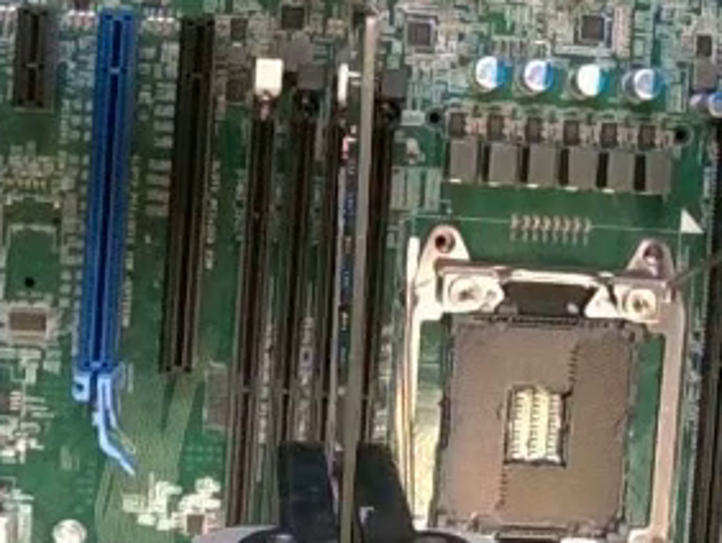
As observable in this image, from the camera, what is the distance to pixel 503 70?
0.259m

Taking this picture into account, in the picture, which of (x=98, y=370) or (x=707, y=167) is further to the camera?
(x=707, y=167)

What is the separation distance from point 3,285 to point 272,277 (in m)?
0.070

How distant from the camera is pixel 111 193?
0.813ft

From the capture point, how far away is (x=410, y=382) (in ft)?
0.889

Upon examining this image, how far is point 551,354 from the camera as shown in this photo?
10.84 inches

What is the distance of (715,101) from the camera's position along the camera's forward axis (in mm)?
268

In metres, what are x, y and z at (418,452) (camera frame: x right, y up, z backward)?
(0.014, -0.047, -0.273)

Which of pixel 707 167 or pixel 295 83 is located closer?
pixel 295 83

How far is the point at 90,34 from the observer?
0.251 metres

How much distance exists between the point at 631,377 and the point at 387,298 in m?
0.069

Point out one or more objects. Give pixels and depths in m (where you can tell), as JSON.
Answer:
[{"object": "open CPU socket", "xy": [538, 393], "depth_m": 0.276}, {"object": "ram", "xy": [359, 252]}]

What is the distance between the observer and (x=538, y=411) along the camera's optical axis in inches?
10.89

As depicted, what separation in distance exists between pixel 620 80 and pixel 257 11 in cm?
9.8

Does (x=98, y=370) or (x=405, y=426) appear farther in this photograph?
(x=405, y=426)

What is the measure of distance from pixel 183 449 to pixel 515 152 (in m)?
0.116

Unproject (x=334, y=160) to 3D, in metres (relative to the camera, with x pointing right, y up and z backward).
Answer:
(-0.007, 0.029, -0.260)

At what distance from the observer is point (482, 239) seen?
0.889 feet
